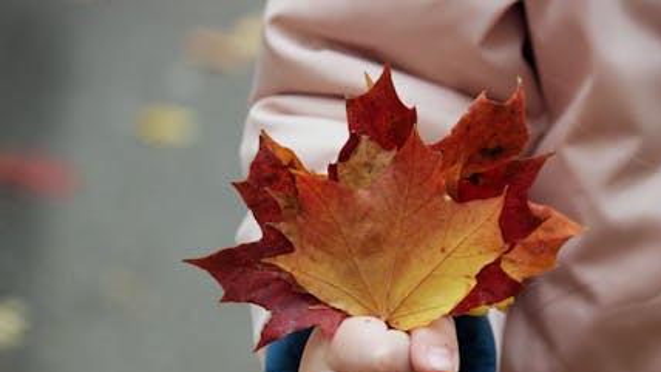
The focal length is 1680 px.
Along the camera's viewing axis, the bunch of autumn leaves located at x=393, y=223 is 59.3 cm out.
